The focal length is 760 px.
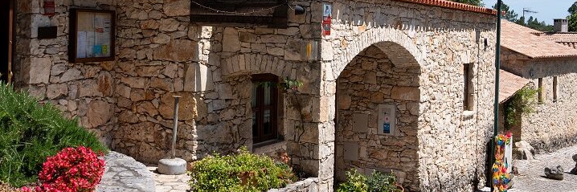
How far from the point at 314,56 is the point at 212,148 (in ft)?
7.11

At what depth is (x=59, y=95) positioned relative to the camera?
9.89 m

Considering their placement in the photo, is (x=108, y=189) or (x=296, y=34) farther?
(x=296, y=34)

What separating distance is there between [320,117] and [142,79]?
268 centimetres

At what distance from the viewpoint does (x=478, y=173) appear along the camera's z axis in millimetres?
15800

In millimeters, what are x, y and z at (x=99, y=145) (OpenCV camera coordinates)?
(-1943, 503, 7773)

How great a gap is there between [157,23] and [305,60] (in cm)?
222

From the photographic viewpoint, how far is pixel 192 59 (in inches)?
411

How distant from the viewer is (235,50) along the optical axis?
35.0 feet

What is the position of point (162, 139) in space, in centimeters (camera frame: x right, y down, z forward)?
(-180, 62, 1087)

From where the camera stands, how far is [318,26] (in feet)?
32.3

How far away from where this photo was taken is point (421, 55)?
12.9m

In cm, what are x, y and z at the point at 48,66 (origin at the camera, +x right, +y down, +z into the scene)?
(-307, -38, 969)

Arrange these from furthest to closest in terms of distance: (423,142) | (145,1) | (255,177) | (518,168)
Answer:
(518,168) > (423,142) > (145,1) > (255,177)

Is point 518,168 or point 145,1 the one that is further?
point 518,168

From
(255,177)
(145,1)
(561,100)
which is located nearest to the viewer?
(255,177)

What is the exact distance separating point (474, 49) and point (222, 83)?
6457mm

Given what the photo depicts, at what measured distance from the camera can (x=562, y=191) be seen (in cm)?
1666

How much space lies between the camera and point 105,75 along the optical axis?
10.8 m

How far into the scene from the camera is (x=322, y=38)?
32.4ft

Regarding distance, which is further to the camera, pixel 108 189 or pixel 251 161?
pixel 251 161

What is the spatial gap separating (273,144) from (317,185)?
227cm

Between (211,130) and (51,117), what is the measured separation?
386cm
